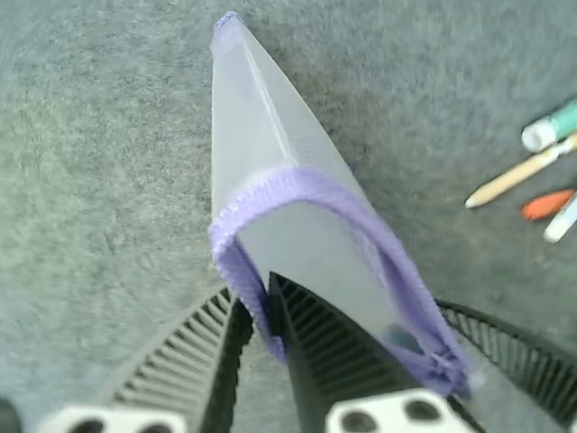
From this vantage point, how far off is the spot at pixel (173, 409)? about 7.7 cm
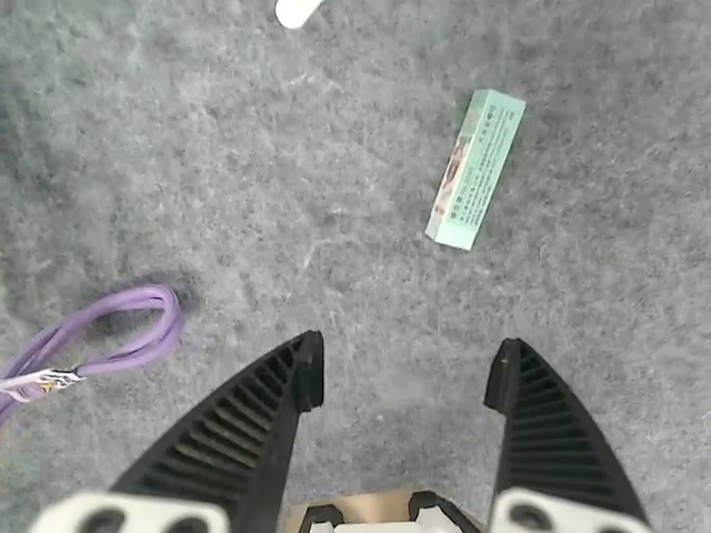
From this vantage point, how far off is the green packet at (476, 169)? about 19.2 cm
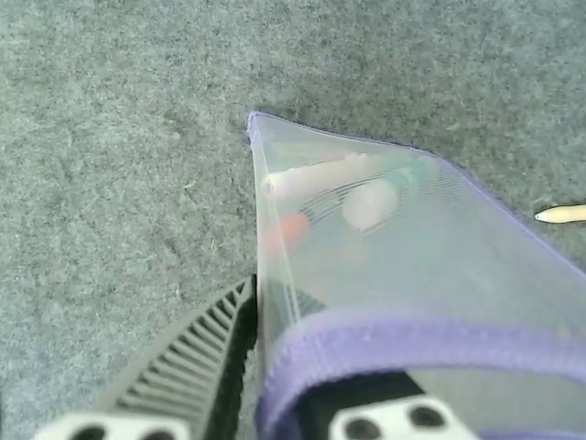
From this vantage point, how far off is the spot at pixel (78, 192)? about 26.1 cm
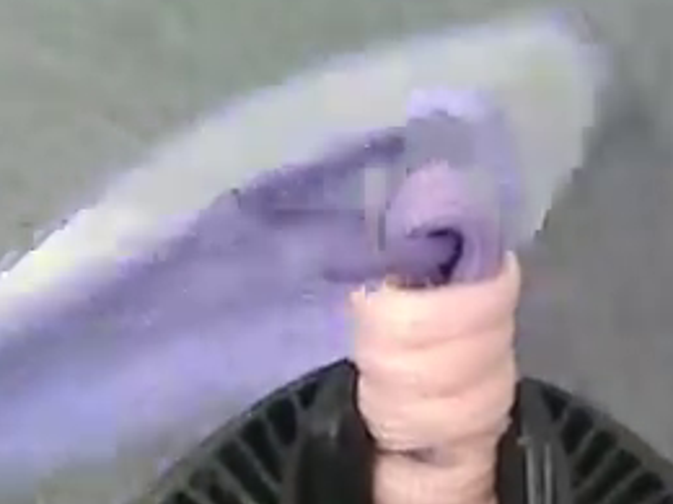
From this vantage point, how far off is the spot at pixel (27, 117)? about 36.9 cm
